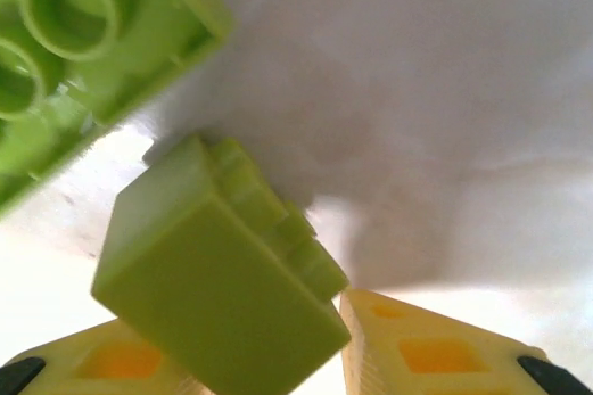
(1) What's the fingertip-to-target distance if the target is the small brick at (x=216, y=284)? Measure in inches.
Solution: 1.6
(2) What's the move from fingertips to the long brick at (x=40, y=35), per gripper axis? Measure in inches. Count right and down and forward as positive.
Solution: [-1.3, -2.3, -0.3]
